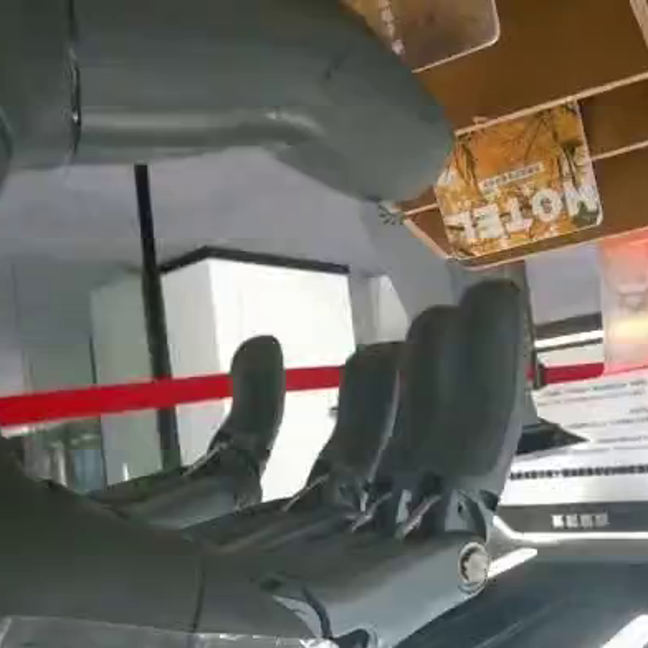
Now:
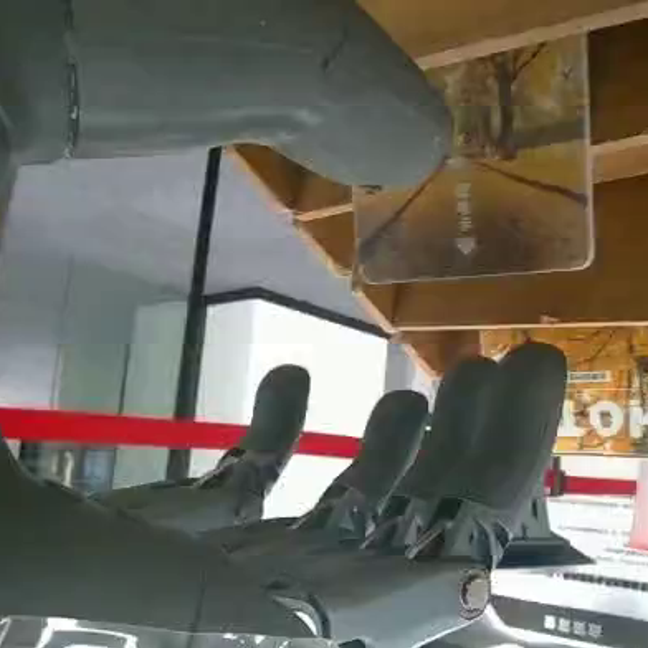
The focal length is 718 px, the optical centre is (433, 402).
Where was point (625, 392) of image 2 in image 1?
[558, 177]
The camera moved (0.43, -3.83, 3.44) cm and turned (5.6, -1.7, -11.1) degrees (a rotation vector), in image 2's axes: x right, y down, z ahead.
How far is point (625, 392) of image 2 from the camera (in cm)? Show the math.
Match in image 1: (558, 177)
Lens distortion: small
With the camera's turn undone = (558, 177) rotated by (-5.6, 1.7, 11.1) degrees = (610, 280)
Shift in y = 280 - 392 = -112 px
Pixels from centre = 280 - 402 = -122 px
Depth = (focal length * move down - pixels from centre * move ahead) / shift = (718 * (-3.83) - (-122) * 3.44) / (-112) = (-2749.94 - (-419.68)) / (-112) = -2330.26 / (-112) = 20.8 cm
